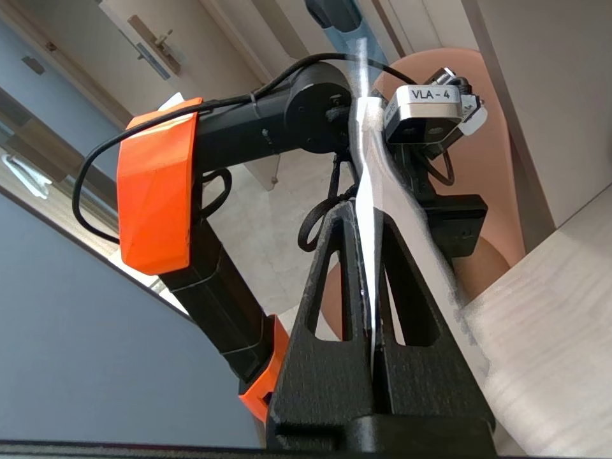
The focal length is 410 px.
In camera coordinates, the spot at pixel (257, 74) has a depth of 225.8 centimeters.
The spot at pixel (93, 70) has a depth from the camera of 222.5 centimeters.
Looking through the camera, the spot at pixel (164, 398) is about 109.4 centimeters away.
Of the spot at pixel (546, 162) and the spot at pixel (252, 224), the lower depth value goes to the spot at pixel (546, 162).
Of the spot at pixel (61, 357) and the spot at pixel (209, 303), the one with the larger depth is the spot at pixel (61, 357).
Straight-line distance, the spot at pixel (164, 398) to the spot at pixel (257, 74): 174.1 centimeters.
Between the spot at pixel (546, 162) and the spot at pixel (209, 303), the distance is 36.5 centimeters.
